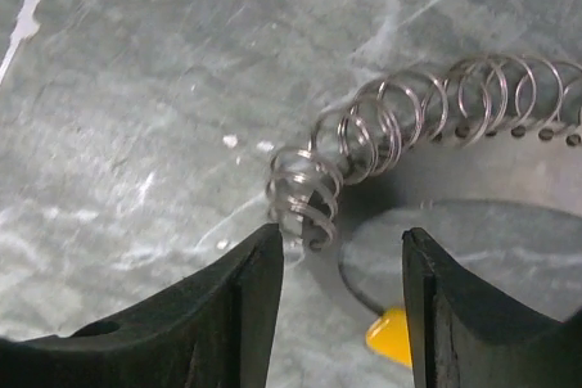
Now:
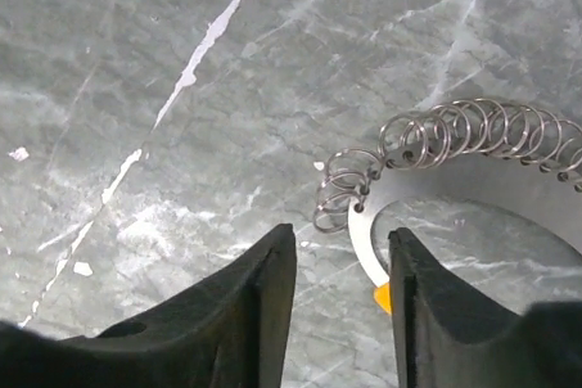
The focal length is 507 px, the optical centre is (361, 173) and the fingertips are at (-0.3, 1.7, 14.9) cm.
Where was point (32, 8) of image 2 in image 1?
out of view
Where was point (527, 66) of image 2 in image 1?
out of view
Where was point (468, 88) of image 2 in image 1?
[431, 19]
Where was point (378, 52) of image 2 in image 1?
out of view
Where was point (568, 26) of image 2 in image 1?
out of view
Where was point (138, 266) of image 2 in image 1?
[4, 285]
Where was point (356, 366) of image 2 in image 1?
out of view
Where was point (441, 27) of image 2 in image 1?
out of view
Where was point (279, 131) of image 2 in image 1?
[169, 96]
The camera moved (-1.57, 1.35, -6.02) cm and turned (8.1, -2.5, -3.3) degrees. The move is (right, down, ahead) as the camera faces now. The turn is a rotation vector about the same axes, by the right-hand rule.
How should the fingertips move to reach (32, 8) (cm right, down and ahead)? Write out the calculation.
In image 1: out of view, so can't triangulate
Estimated depth ≈ 21.9 cm
Right of the camera ≈ -14.4 cm
Down from the camera ≈ -7.2 cm
Offset = (right, down, depth) − fingertips = (-14.4, -7.2, 21.9) − (-0.3, 1.7, 14.9) = (-14.1, -8.9, 7.0) cm
Between the fingers? no
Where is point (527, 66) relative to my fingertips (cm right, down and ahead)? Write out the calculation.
In image 1: out of view, so can't triangulate
Estimated depth ≈ 20.9 cm
Right of the camera = (x − centre x) × depth / focal length = (527 − 361) × 20.9 / 507 = 6.8 cm
Down from the camera = (y − centre y) × depth / focal length = (66 − 173) × 20.9 / 507 = -4.4 cm
Offset = (right, down, depth) − fingertips = (6.8, -4.4, 20.9) − (-0.3, 1.7, 14.9) = (7.1, -6.1, 6.0) cm
Between the fingers? no
